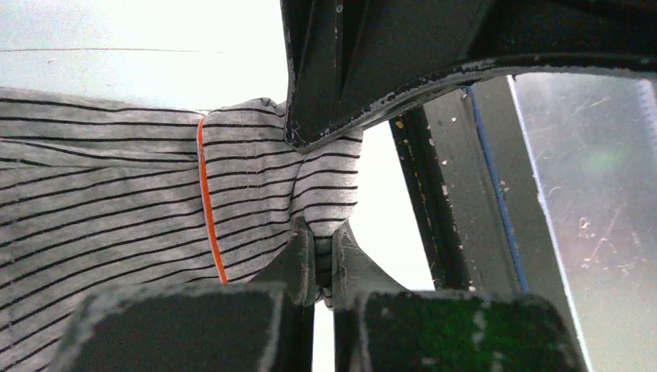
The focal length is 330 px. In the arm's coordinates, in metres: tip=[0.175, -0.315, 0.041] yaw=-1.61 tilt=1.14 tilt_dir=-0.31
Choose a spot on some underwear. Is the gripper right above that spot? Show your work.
Underwear: at (116, 194)
Going straight down, the gripper lands at: (294, 233)
Offset right in the picture: about -0.083 m
Offset up in the picture: about 0.013 m
Picture right, in the arm's axes = (cos(yaw), sin(yaw)) = (cos(-1.61), sin(-1.61)) = (-0.039, -0.999)
Picture up, in the arm's axes = (-sin(yaw), cos(yaw)) = (0.999, -0.039)
Move = offset right * picture right + offset up * picture up = -0.083 * (-0.039, -0.999) + 0.013 * (0.999, -0.039) = (0.016, 0.082) m
New position = tip + move = (0.175, -0.315) + (0.016, 0.082) = (0.191, -0.233) m
Distance to move = sqrt(0.016^2 + 0.082^2) = 0.084 m
Lined up (within 0.02 m)? 0.084 >= 0.02, so no
